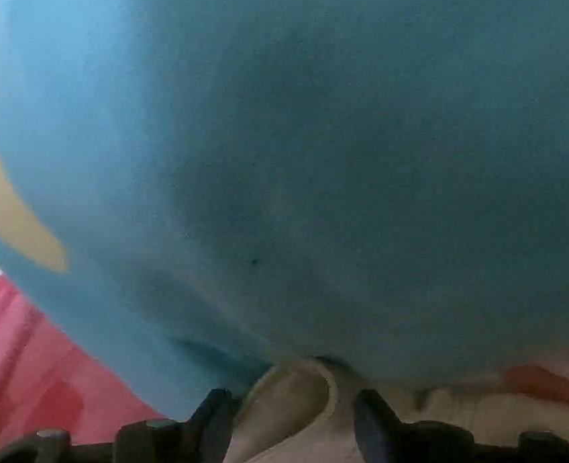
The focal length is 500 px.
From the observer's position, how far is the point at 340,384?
13.0 centimetres

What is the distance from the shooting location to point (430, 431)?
0.284 feet

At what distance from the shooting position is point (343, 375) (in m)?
0.130

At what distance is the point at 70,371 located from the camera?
0.796 ft

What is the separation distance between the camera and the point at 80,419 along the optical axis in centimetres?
21.8

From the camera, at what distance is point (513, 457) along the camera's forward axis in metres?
0.075

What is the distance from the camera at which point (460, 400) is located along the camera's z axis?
13.6cm

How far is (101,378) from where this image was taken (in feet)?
0.755
